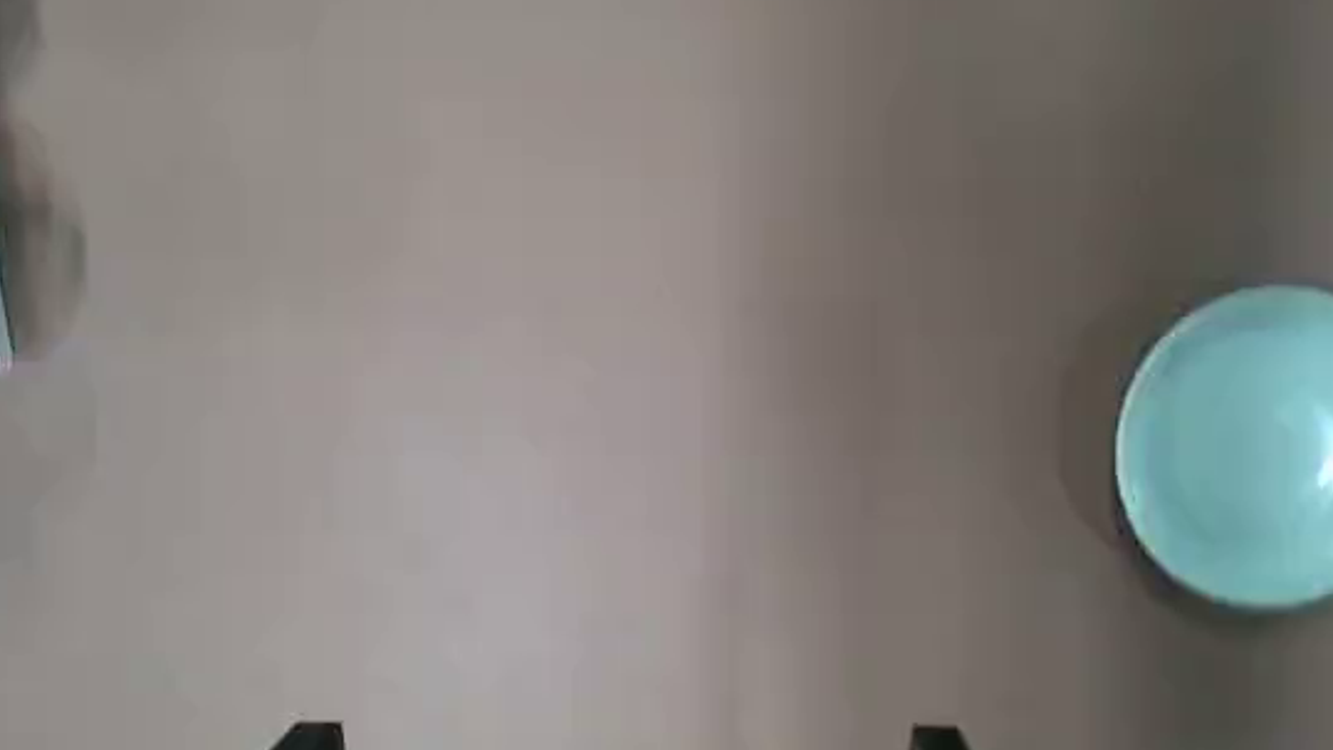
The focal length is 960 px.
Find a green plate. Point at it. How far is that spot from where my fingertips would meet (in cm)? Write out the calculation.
Where the fingertips would meet: pixel (633, 741), depth ≈ 15.6 cm
Green plate: pixel (1274, 449), depth ≈ 56.6 cm
Forward = object depth - fingertip depth = 56.6 - 15.6 = 41.0 cm
Right of the fingertips ≈ 35.9 cm
Down from the fingertips ≈ -3.9 cm
Distance = √(forward² + right² + down²) = √(41.0² + 35.9² + (-3.9)²) = 54.6 cm
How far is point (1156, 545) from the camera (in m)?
0.574
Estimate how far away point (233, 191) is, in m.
0.597
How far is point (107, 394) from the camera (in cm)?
61.1
